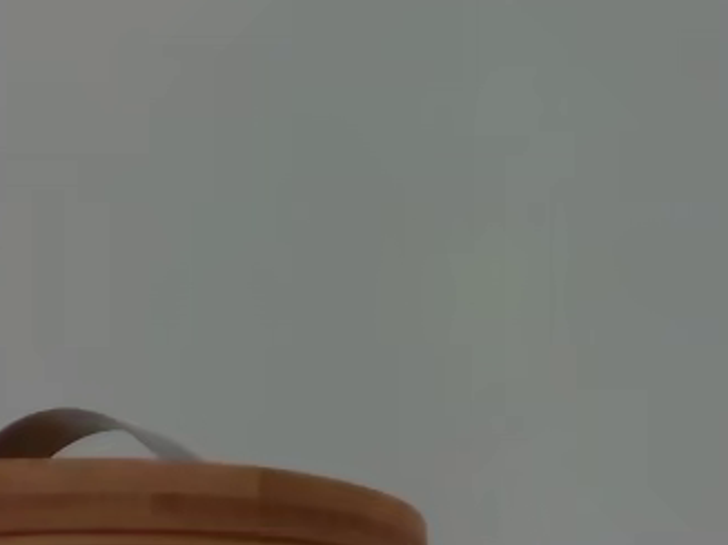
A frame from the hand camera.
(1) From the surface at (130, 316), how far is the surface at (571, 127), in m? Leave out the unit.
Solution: 0.159
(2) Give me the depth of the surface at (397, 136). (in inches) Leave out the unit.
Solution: 17.4
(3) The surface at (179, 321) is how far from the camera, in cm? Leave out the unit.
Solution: 45.0
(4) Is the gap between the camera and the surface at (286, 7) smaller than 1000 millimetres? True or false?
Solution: true
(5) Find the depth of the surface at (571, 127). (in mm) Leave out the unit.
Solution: 425
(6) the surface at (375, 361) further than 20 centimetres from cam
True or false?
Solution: true
